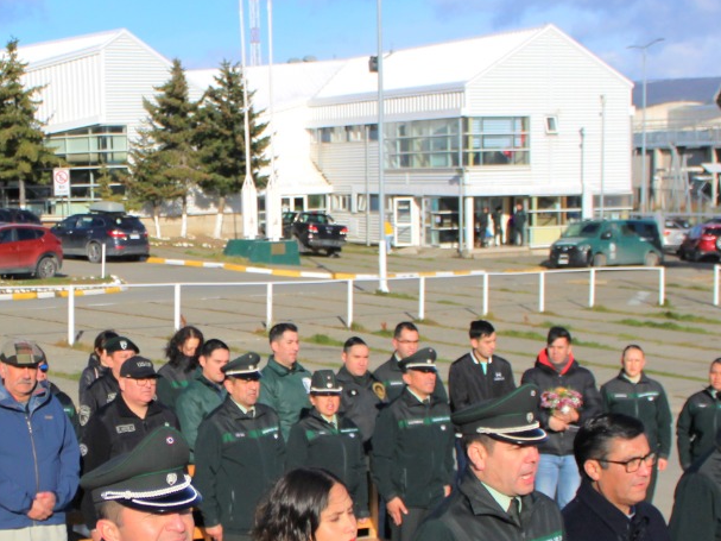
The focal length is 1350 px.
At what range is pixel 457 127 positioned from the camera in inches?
2258

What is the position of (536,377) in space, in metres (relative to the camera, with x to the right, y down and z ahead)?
(1.42, 0.89, 11.42)

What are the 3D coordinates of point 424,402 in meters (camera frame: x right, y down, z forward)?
(0.44, 0.92, 9.54)

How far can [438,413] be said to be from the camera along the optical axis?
376 inches

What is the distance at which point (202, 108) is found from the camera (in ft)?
179

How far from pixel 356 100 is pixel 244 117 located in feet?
29.3

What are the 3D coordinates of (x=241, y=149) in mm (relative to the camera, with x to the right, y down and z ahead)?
(-4827, -4875, 55290)

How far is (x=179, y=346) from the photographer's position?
1039cm

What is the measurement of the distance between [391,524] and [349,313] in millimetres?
17757

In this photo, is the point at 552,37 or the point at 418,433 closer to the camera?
the point at 418,433

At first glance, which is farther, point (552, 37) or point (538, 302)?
point (552, 37)

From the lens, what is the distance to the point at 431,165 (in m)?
58.2

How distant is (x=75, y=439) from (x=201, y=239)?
153 ft

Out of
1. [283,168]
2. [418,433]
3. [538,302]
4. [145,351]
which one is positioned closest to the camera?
[418,433]

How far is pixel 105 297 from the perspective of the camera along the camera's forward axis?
2965cm

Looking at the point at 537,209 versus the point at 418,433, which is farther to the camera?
the point at 537,209

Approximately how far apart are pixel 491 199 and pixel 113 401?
164 feet

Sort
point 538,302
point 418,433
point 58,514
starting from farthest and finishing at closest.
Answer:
point 538,302
point 418,433
point 58,514

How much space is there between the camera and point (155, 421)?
7.98 metres

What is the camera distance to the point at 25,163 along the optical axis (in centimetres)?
5062

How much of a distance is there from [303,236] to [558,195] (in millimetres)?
15888

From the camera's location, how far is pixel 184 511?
3.41 m

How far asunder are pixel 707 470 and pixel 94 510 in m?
2.91
